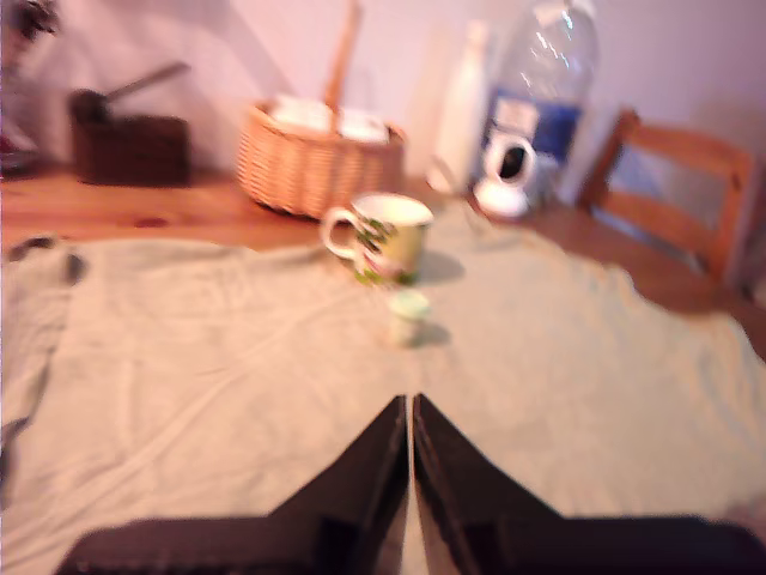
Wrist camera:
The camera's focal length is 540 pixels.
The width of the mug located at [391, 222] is 10.9 cm.
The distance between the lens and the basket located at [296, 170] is 66.3 cm.
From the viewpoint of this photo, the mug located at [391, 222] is 52.9 cm away.
